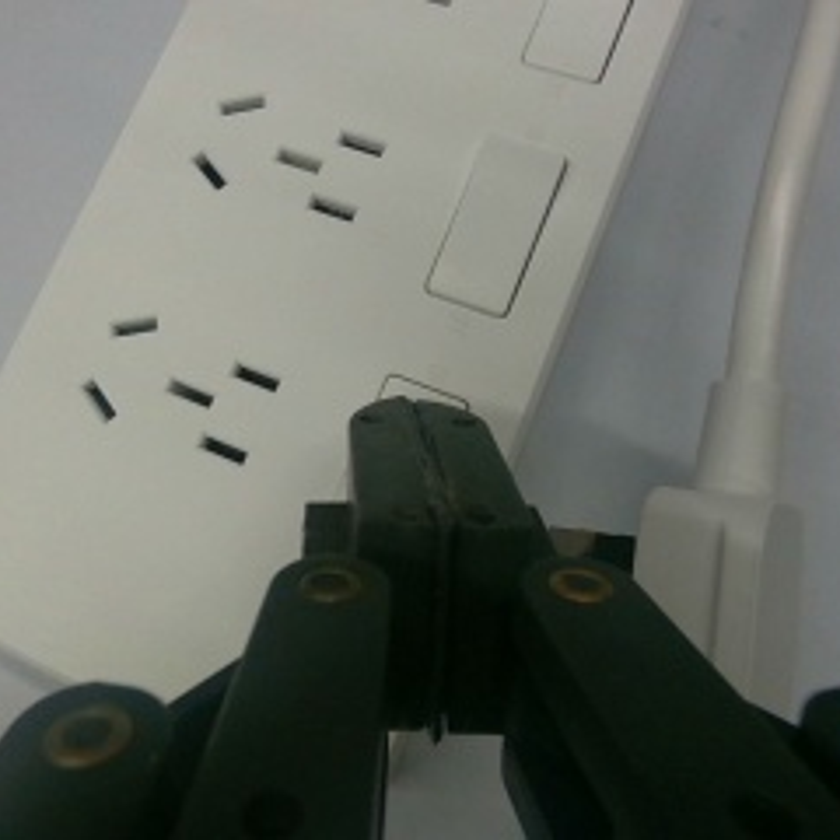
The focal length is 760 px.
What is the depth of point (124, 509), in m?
0.122
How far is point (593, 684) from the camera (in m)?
0.059
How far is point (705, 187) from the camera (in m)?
0.145
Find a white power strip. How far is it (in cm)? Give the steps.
Pixel: (327, 253)
Endpoints: (92, 199), (524, 415)
Size in pixels = sqrt((524 - 92)^2 + (415 - 199)^2) = 483 px
Real size ≈ 8.4 cm
Depth = focal length * real size / size in pixels = 760 * 8.4 / 483 = 13.2 cm
